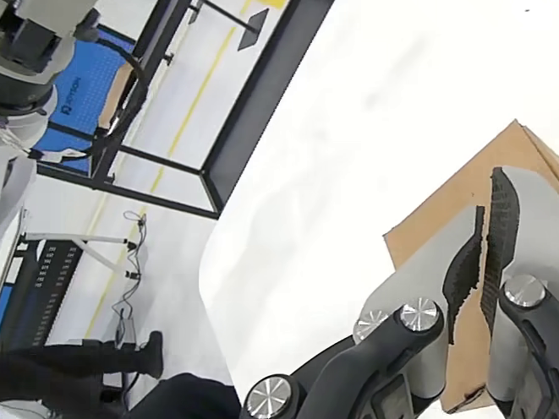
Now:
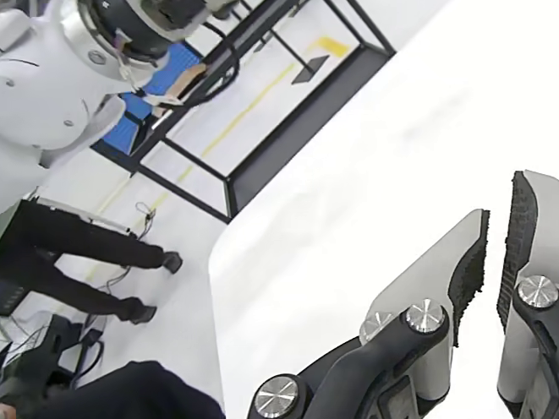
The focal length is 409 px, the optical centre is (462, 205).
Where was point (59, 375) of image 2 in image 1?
[109, 393]
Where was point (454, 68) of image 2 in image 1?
[405, 7]
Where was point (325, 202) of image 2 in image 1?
[299, 201]
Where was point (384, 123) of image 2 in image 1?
[341, 94]
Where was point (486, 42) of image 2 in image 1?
out of view
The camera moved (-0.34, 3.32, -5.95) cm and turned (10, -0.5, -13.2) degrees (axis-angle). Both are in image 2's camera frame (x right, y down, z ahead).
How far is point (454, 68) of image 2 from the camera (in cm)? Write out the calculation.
In image 1: (405, 7)
Lens distortion: too large to triangulate
Depth by eye ≈ 46.0 cm
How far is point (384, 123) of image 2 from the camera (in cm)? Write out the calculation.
In image 1: (341, 94)
Lens distortion: small
Corrected for the turn = (341, 94) rotated by (-10, 0.5, 13.2) degrees = (369, 144)
Disparity in y = 144 − 123 = 21 px
Pixels from centre = 144 − 205 = -61 px
Depth = (focal length × move down − pixels from centre × move ahead) ÷ disparity = (409 × 3.32 − (-61) × (-5.95)) ÷ 21 = (1357.88 − 362.95) ÷ 21 = 994.93 ÷ 21 = 47.4 cm
